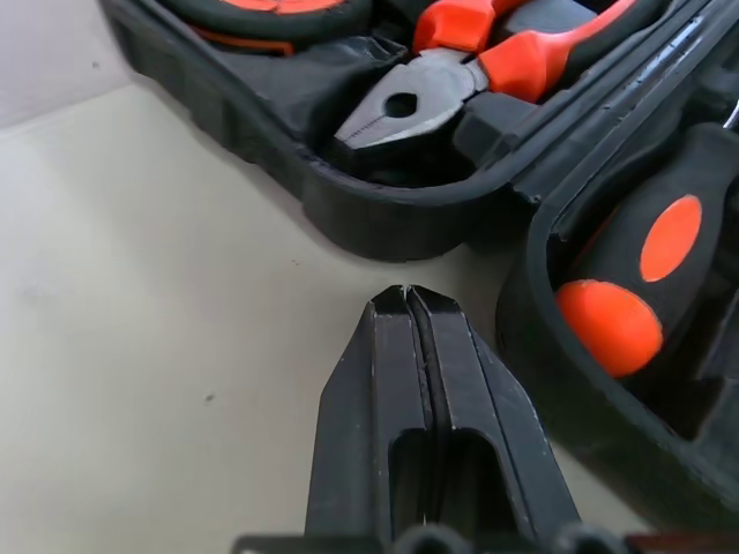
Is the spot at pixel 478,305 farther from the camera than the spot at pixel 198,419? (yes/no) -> Yes
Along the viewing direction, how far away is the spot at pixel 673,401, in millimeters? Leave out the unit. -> 86
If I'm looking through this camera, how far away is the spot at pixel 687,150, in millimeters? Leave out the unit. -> 116
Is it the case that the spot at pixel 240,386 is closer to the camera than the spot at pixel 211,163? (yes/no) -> Yes
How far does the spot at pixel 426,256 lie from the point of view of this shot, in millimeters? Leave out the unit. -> 106
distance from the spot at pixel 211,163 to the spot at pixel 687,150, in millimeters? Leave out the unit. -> 125
